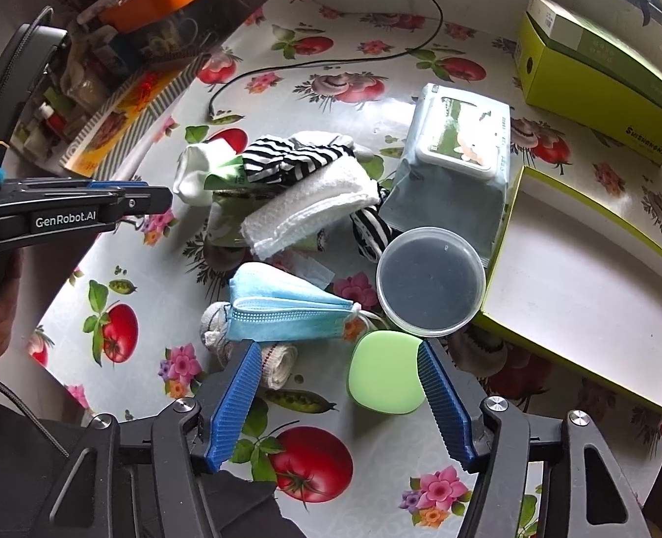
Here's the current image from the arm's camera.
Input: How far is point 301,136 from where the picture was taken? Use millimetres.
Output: 255 millimetres
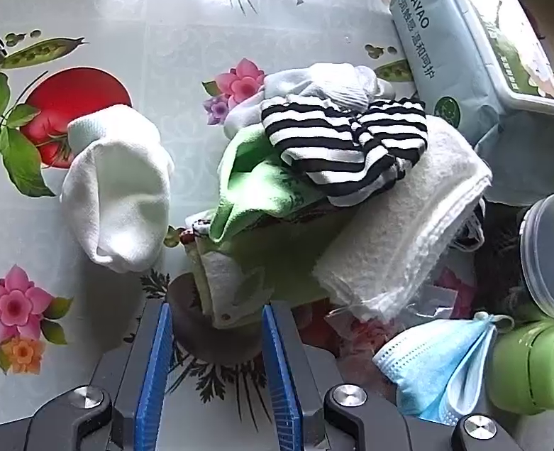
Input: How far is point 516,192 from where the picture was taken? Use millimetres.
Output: 249 millimetres
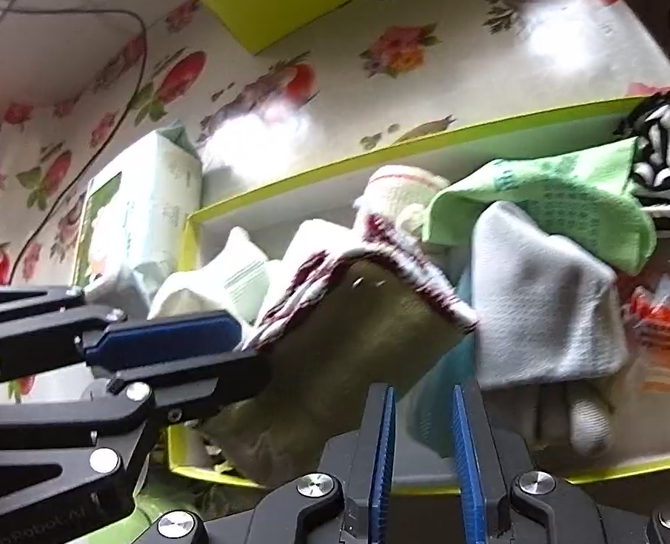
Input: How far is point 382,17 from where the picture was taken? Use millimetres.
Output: 307 millimetres
